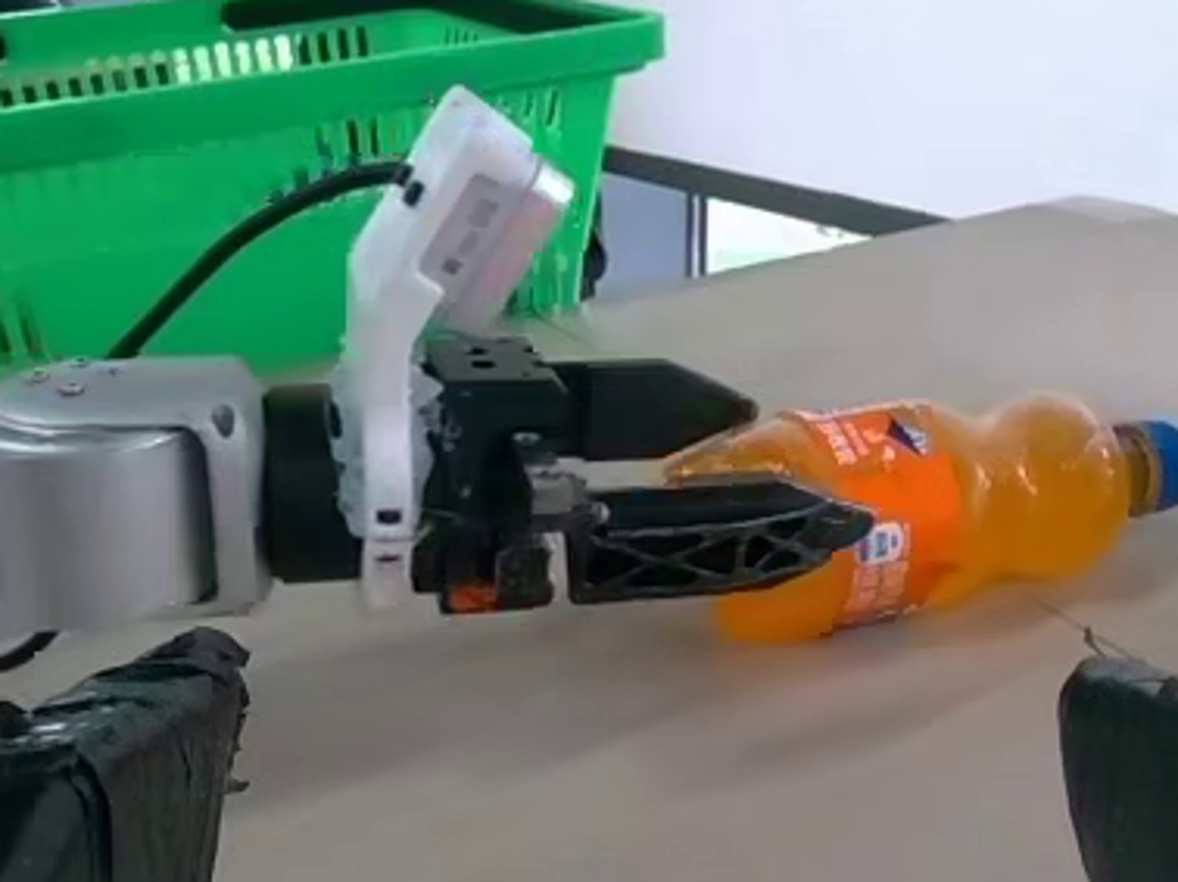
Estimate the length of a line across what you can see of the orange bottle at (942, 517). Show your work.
True size ~ 5.6 cm
Endpoints: (915, 404), (961, 595)
Size in pixels = sqrt((961 - 915)**2 + (595 - 404)**2) = 196 px
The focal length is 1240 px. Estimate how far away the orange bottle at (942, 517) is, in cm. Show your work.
Depth = focal length * true size / size in pixels = 1240 * 5.6 / 196 = 35.4 cm
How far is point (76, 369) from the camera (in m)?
0.269
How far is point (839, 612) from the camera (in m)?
0.338
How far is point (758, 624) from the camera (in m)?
0.345
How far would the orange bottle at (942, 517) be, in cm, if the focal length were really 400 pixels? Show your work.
Depth = focal length * true size / size in pixels = 400 * 5.6 / 196 = 11.4 cm
